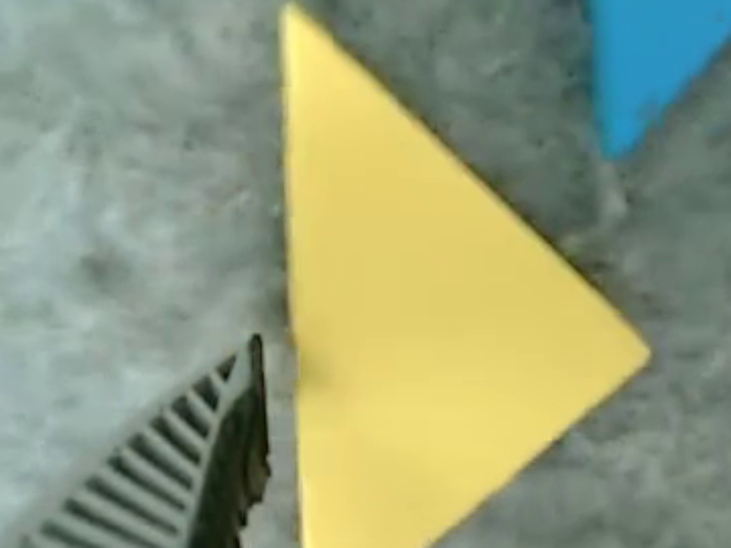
Give me the depth of the yellow triangle at [417, 333]. -> 5.2 in
Need depth of the spot at pixel [727, 27] from the camera. -> 4.5 in
Depth of the spot at pixel [110, 256] from the viewer? -> 5.0 in
